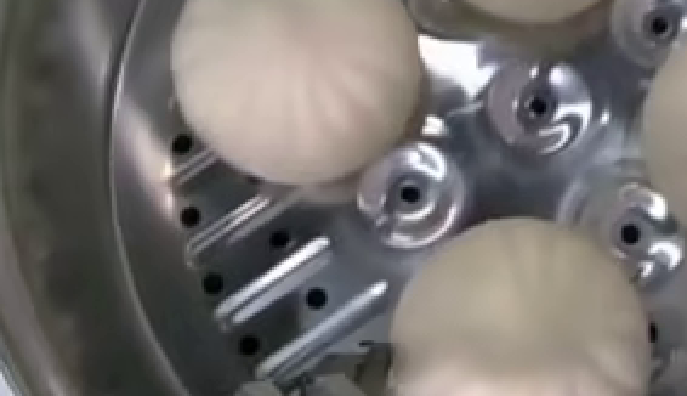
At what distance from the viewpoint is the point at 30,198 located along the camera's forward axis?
232 millimetres

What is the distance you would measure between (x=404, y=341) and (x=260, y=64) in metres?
0.09

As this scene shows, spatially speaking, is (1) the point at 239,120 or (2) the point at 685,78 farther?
(1) the point at 239,120

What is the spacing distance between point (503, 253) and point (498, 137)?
46 millimetres

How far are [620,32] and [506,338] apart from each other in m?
0.11

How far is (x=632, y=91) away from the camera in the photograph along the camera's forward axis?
0.25m

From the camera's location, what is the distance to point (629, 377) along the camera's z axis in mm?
220

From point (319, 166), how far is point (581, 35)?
0.321 feet

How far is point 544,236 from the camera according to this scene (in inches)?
8.61

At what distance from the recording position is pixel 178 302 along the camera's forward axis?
26.7 cm

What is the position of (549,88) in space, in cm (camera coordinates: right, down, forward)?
(6.9, -3.6, 25.7)

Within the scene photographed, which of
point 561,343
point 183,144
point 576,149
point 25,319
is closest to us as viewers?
point 25,319

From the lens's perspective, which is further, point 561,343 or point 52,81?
point 52,81

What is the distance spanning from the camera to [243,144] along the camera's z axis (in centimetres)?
24.4

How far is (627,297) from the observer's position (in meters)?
0.22

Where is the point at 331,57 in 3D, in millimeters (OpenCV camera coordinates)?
(-2, -40, 230)

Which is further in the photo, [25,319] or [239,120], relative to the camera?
[239,120]

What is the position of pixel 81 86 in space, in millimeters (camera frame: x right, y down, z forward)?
(-79, -35, 269)

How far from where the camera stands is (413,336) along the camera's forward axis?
24.0 cm

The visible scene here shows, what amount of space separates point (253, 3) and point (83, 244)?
3.47 inches

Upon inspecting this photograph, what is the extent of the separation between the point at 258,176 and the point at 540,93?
0.09m

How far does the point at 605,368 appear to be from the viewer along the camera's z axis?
0.714 ft

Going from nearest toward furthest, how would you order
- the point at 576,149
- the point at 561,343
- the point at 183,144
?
the point at 561,343, the point at 576,149, the point at 183,144
